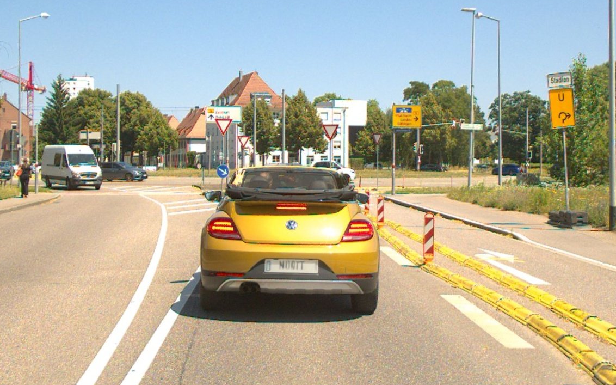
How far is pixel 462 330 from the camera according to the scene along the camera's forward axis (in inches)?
319

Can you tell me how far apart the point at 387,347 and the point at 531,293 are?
3718 millimetres

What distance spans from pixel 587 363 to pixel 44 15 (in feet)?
170

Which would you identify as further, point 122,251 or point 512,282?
point 122,251

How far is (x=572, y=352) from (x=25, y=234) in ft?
48.2

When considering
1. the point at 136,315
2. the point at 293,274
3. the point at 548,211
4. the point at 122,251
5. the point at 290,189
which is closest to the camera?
the point at 293,274

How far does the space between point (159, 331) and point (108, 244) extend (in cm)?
907

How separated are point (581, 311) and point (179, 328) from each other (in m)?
3.98

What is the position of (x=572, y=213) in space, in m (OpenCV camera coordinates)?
(6.14, 0.45, 20.52)

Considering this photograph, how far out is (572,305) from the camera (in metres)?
9.16

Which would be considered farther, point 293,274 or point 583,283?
point 583,283

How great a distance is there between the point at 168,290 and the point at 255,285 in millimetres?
2567

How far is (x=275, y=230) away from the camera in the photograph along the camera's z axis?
319 inches

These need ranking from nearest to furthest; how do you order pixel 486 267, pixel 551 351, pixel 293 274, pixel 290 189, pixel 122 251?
pixel 551 351 < pixel 293 274 < pixel 290 189 < pixel 486 267 < pixel 122 251

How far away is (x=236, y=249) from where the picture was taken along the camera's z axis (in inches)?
316

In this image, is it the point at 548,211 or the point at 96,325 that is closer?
the point at 96,325

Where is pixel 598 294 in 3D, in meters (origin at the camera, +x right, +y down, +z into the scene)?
(3.47, 1.15, 10.59)

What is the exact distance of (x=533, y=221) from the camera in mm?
22038

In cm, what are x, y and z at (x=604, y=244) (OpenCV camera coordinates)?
(580, 96, 1729)

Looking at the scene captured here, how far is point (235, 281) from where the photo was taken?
26.4 ft

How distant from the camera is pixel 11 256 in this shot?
14.9 m

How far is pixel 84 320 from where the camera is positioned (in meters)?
8.56

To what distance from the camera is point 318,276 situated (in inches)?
325
